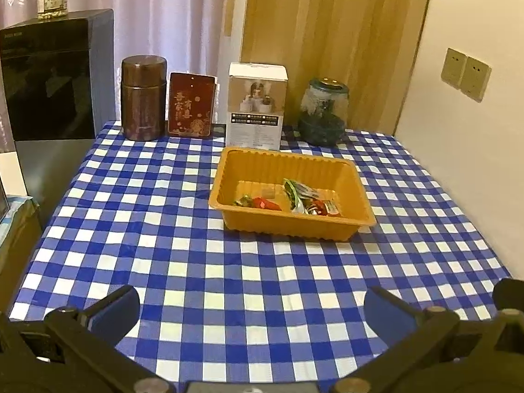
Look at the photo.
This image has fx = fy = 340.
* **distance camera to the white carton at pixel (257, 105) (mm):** 768
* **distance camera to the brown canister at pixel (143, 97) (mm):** 743
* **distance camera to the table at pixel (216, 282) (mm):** 487
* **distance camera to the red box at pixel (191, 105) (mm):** 789
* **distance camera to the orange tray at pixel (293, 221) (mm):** 552
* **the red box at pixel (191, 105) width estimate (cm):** 10.8
